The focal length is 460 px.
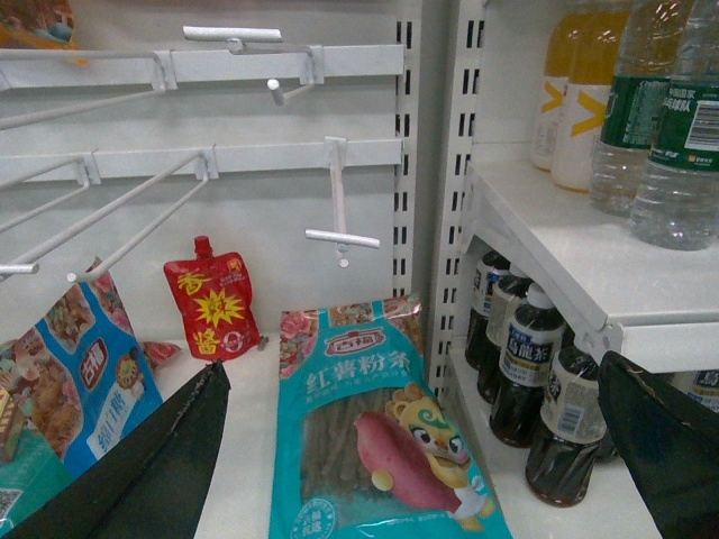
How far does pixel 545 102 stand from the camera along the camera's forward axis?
19.22 inches

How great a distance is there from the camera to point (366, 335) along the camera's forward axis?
581mm

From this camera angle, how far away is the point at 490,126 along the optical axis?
549 mm

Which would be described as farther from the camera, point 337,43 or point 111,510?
point 337,43

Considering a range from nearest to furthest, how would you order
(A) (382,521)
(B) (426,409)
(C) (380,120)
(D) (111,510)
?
(D) (111,510)
(A) (382,521)
(B) (426,409)
(C) (380,120)

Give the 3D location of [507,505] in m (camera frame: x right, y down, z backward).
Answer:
(0.149, 0.239, -0.474)

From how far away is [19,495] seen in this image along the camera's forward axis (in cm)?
37.7

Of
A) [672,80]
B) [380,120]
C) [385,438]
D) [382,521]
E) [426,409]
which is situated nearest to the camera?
[672,80]

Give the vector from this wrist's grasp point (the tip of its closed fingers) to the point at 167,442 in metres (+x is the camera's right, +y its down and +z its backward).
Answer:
(-0.041, 0.004, 0.027)

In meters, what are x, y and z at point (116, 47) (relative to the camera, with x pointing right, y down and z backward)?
(-0.258, -0.241, -0.458)

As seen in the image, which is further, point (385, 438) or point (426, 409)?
point (426, 409)

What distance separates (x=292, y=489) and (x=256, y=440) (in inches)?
3.68

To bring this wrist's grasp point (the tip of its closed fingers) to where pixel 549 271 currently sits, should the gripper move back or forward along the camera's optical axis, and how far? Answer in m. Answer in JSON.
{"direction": "forward", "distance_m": 0.242}

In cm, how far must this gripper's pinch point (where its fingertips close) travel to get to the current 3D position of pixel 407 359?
43.6

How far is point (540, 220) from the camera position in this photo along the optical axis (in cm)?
39.7

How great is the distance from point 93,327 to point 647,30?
1.640ft

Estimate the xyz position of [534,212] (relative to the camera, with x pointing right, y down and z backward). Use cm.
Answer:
(15.4, -6.3, -41.3)

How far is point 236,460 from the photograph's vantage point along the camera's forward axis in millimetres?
469

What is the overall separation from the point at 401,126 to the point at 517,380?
0.330 metres

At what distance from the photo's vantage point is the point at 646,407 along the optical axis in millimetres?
84

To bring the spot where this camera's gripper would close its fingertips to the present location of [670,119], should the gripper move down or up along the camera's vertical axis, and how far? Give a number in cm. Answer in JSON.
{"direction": "up", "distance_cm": 13.7}

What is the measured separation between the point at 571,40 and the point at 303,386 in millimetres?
463

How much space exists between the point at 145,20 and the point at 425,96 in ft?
1.026

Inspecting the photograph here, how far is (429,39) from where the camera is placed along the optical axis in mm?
515

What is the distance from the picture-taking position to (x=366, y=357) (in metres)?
0.537

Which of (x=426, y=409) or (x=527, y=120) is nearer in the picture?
(x=426, y=409)

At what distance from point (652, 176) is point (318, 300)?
43.8 cm
